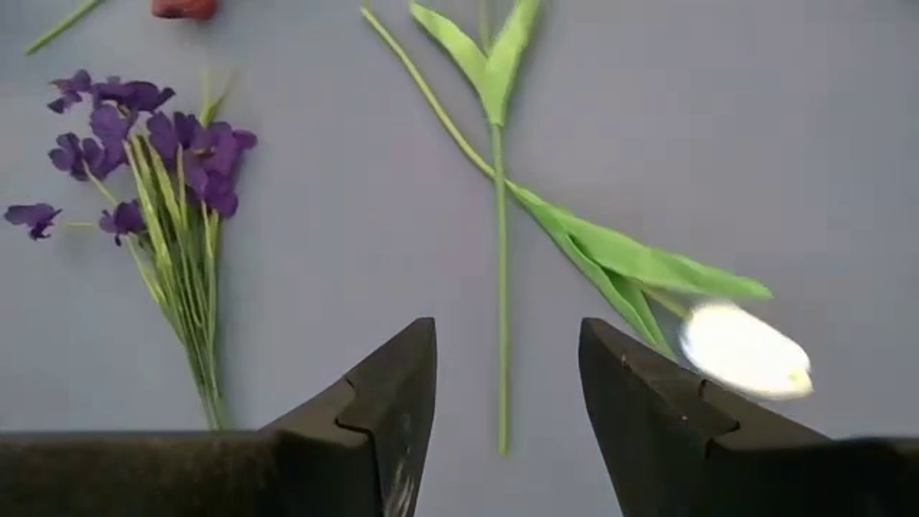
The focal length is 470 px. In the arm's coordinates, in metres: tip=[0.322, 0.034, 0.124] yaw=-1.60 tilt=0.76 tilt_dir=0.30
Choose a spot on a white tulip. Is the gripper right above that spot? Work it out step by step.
White tulip: pixel (741, 352)
Spot straight below the gripper: (564, 386)
Gap right in the image ≈ 0.069 m
Gap up in the image ≈ 0.008 m
Image right, in the arm's axes = (cos(yaw), sin(yaw)) = (cos(-1.60), sin(-1.60)) = (-0.029, -1.000)
Image up, in the arm's axes = (-sin(yaw), cos(yaw)) = (1.000, -0.029)
Move = gap right × image right + gap up × image up = 0.069 × (-0.029, -1.000) + 0.008 × (1.000, -0.029) = (0.006, -0.069) m
New position = tip + move = (0.322, 0.034) + (0.006, -0.069) = (0.328, -0.035) m
Distance to move = √(0.006² + (-0.069)²) = 0.069 m
Lined up (within 0.02 m)? 0.069 ≥ 0.02, so no
